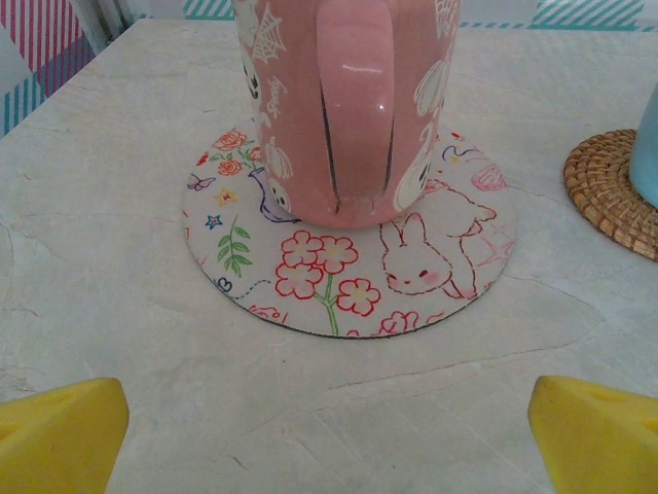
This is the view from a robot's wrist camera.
**Question:** Give the fingertip-relative position of the pink cup, gripper frame. Answer in cm. No need to be exact. Digits only. Count left and down and forward as positive.
**Answer:** [0, -6, 4]

**Question:** How far into the scene is the flowered coaster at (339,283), counting from the camera in cm? No need to be exact. Digits only.
**Answer:** 18

**Question:** Are you pointing at the flowered coaster closely enough that the miss is under 0.9 centimetres?
**Answer:** no

